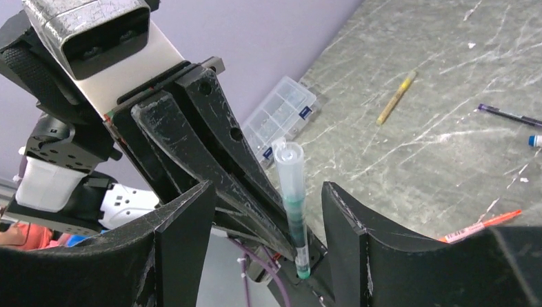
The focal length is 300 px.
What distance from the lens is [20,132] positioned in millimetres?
547

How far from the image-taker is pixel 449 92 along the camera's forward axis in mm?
494

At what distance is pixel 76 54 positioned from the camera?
13.2cm

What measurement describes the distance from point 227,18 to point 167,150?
1.785ft

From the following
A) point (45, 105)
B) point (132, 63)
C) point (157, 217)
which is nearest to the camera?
point (157, 217)

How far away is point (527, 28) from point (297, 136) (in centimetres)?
44.1

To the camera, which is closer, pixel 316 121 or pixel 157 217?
pixel 157 217

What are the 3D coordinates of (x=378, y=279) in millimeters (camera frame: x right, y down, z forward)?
(23, 28, 65)

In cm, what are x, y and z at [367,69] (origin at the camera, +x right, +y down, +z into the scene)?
(20.8, -18.0, 63.3)

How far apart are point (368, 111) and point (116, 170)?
0.55 meters

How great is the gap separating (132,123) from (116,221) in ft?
1.16

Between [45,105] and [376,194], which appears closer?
[45,105]

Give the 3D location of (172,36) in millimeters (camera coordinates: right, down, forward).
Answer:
(-193, -231, 591)

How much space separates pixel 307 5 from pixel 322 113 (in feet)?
0.88

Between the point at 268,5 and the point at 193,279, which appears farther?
the point at 268,5

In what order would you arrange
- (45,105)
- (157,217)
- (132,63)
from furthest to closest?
(45,105)
(132,63)
(157,217)

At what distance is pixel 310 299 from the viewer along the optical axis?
1.584 feet

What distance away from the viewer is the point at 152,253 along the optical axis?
0.08 metres

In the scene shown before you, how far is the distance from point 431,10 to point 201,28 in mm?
473

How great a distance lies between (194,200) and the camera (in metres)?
0.12

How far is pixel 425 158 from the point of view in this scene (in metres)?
0.47

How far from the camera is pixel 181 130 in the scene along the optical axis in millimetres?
166

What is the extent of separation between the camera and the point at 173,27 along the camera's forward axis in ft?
1.92
